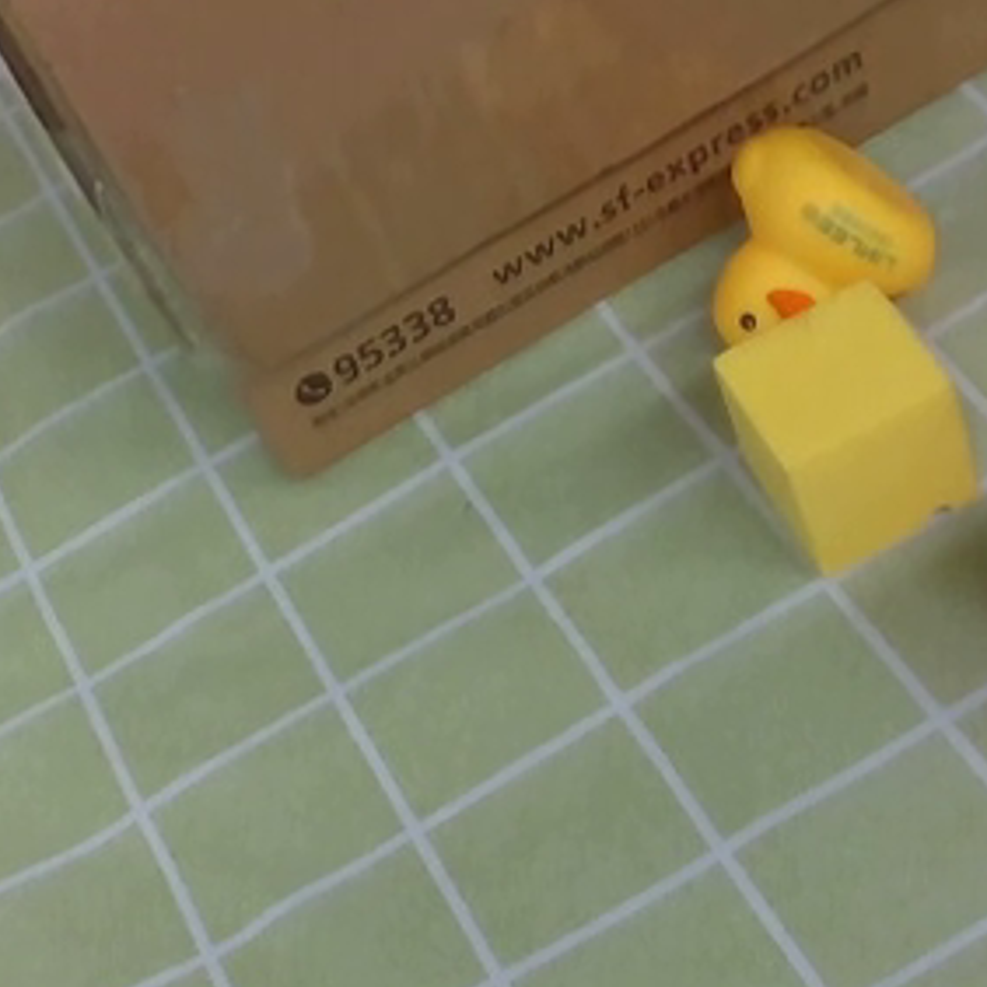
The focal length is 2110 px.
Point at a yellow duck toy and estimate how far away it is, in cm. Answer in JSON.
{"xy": [831, 218], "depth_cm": 44.4}
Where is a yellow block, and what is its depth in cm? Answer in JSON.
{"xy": [845, 414], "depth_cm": 41.6}
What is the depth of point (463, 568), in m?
0.472
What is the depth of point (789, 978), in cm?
39.5
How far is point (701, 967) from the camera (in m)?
0.401
